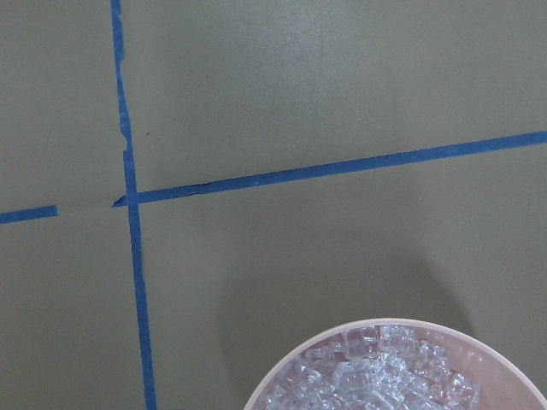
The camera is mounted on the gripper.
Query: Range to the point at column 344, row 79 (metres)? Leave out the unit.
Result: 0.350
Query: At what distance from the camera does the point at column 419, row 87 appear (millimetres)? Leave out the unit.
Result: 344
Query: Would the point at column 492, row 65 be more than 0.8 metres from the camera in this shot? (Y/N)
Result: N
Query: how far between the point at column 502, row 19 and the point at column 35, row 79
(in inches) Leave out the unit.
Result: 17.0
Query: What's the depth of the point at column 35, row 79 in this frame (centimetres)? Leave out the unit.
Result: 37.9
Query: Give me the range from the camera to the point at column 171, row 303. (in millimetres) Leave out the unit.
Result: 347
